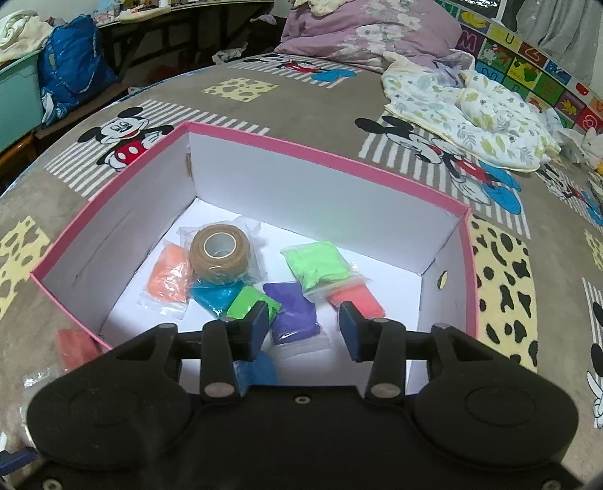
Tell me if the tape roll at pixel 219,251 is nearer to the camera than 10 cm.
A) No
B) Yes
A) No
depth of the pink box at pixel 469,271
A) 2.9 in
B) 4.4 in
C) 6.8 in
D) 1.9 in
C) 6.8 in
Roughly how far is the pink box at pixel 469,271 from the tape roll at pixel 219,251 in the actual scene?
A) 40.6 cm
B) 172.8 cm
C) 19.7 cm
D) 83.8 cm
C) 19.7 cm
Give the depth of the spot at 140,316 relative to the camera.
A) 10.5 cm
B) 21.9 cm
B) 21.9 cm
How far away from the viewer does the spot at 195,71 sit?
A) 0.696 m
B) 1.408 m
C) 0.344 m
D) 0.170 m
A) 0.696 m
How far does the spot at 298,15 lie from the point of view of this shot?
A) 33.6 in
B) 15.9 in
A) 33.6 in
